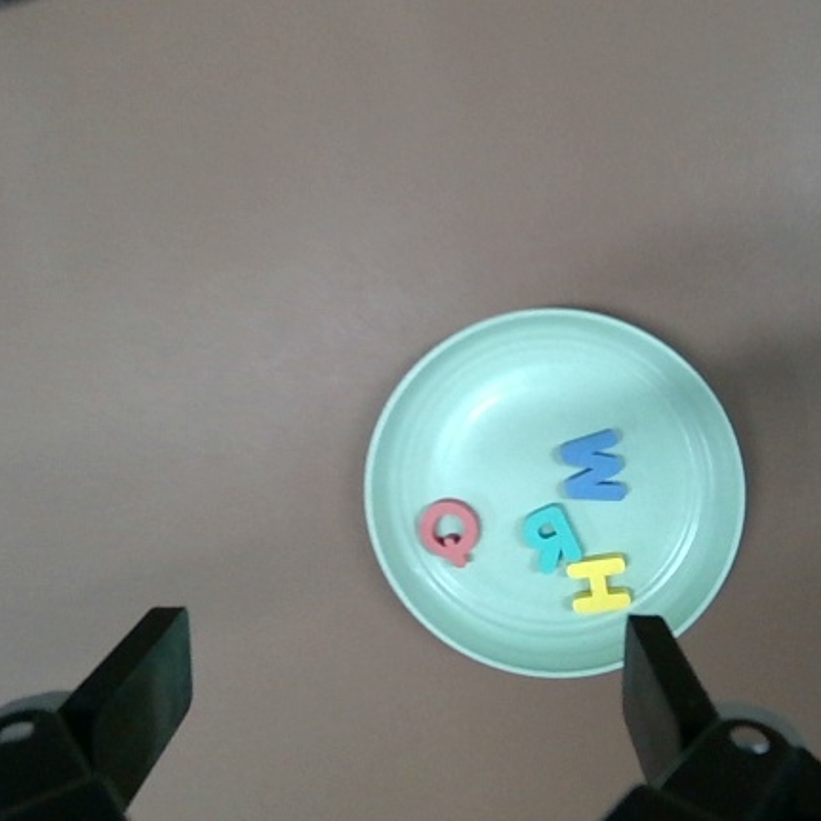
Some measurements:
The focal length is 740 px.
Compute the displacement from the fingertips to the mint green plate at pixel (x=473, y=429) in the end-effector frame. A rough figure will do. Don't use digits.
Answer:
right by two centimetres, up by one centimetre, forward by twenty-five centimetres
